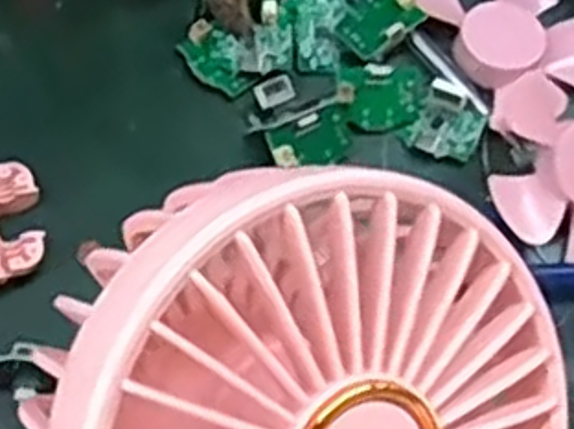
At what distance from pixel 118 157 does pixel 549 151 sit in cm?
15.0

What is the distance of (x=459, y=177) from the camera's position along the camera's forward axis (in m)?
0.42

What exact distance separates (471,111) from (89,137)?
0.458 ft

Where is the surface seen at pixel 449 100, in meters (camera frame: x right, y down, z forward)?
(0.059, -0.041, 0.416)

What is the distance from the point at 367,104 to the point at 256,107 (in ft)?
0.13

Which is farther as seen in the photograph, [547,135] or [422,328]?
[547,135]

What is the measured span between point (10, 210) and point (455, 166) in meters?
0.16

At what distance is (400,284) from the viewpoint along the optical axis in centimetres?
17.6

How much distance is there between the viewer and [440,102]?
41.7 centimetres

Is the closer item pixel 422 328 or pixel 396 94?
pixel 422 328

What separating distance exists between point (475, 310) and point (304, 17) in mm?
260

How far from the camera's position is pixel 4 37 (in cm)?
41.8

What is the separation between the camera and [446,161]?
415 mm

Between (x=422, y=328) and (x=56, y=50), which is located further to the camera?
(x=56, y=50)

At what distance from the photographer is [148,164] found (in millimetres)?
405

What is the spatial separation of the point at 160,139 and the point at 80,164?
0.102ft

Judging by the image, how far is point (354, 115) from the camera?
1.361 ft

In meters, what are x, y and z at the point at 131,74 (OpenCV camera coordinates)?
(-0.058, -0.052, 0.419)

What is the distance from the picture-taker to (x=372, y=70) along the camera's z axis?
1.354ft

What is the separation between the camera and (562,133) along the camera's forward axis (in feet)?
1.31

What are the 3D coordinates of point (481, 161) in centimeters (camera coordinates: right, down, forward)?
(7.0, -1.9, 41.6)
